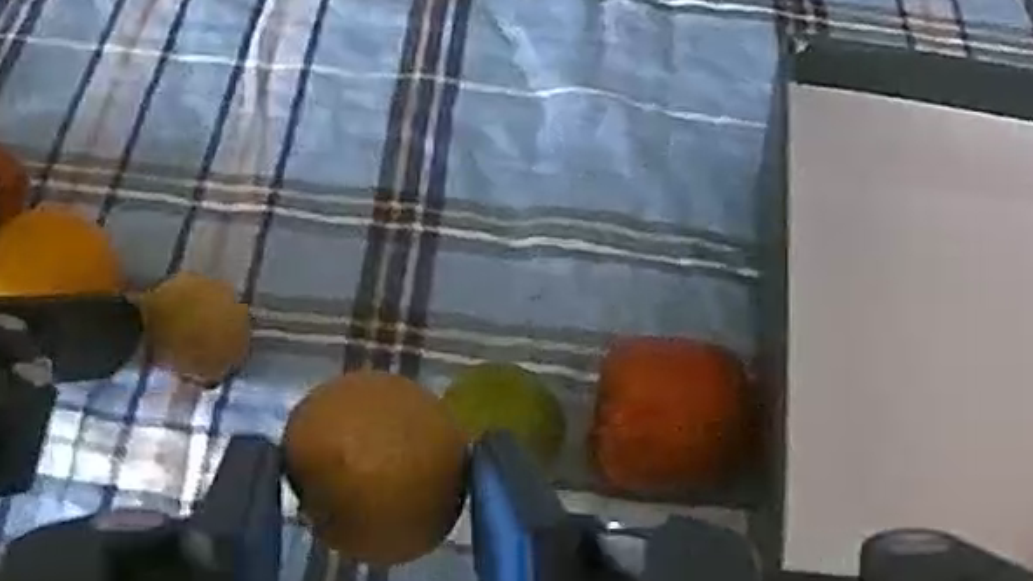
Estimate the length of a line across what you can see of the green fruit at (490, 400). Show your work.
Actual size ≈ 2.5 cm
Edge pixels: (450, 383), (565, 433)
Size in pixels = sqrt((565 - 450)^2 + (433 - 383)^2) = 125 px
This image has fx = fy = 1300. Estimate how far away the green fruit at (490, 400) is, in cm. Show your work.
Distance = focal length * actual size / size in pixels = 1300 * 2.5 / 125 = 26.0 cm
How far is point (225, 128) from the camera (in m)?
0.342
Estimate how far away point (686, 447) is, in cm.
24.6
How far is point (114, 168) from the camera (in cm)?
33.3
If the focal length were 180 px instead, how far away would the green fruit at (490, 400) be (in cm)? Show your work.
Distance = focal length * actual size / size in pixels = 180 * 2.5 / 125 = 3.6 cm
